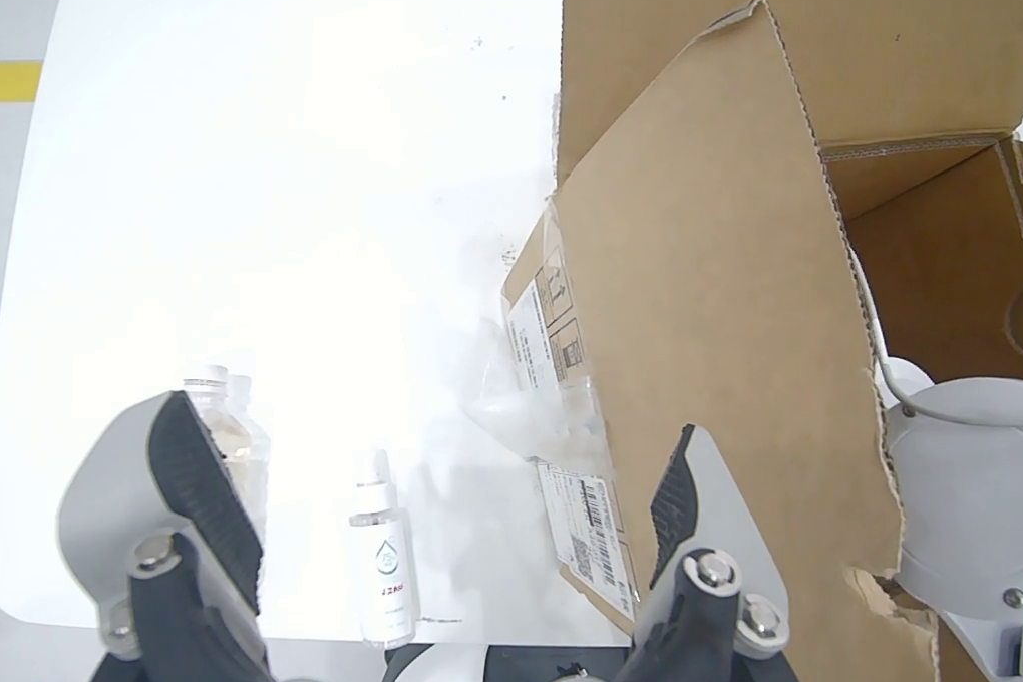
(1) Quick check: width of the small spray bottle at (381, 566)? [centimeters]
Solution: 4.4 cm
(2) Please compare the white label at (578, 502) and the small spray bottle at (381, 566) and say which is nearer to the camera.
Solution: the white label
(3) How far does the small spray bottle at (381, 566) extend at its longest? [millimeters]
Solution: 140 mm
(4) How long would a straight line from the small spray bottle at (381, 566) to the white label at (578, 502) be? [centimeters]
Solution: 14.3 cm
